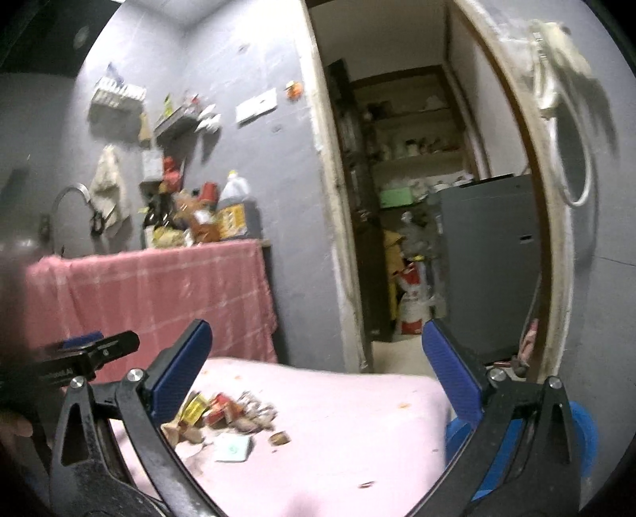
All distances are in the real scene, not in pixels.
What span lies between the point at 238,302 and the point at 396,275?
1191 mm

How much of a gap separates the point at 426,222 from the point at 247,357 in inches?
52.02

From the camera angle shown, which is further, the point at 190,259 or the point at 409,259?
the point at 409,259

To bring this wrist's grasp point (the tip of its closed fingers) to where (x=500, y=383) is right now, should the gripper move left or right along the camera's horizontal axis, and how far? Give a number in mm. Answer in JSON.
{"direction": "right", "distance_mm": 59}

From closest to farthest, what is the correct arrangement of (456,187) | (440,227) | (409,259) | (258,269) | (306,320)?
(258,269) → (306,320) → (456,187) → (440,227) → (409,259)

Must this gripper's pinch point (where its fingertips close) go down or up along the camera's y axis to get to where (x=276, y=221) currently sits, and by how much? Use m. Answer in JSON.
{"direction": "up", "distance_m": 0.139}

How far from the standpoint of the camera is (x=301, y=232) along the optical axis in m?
0.75

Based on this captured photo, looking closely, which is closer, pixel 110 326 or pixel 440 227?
pixel 110 326

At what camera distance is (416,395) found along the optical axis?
0.827 feet

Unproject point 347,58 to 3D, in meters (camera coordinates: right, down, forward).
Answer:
(0.297, -1.717, 1.636)

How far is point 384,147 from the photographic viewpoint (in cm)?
181.2

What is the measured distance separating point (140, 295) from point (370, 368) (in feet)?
2.47

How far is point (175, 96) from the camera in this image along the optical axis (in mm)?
947

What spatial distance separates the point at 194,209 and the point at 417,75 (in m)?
2.08

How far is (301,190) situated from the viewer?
0.74 m

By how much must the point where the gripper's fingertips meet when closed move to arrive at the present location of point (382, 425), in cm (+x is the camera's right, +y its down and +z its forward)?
(7.6, 15.4, 8.4)

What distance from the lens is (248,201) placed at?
0.76 metres

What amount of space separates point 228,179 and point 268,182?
0.464 feet

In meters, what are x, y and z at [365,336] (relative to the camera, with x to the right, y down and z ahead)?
(0.175, 0.280, 0.779)

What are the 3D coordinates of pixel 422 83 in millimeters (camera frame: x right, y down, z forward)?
(946, -1467, 1586)

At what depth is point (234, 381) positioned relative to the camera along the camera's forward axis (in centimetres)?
35.5

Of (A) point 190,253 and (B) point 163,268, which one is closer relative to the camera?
(B) point 163,268

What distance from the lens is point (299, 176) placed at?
0.74 m

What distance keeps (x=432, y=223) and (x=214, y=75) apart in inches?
53.46

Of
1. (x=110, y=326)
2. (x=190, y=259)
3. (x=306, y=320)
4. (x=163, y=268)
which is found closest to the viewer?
(x=110, y=326)

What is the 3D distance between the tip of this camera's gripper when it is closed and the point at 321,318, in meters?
0.65

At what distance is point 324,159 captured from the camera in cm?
71.1
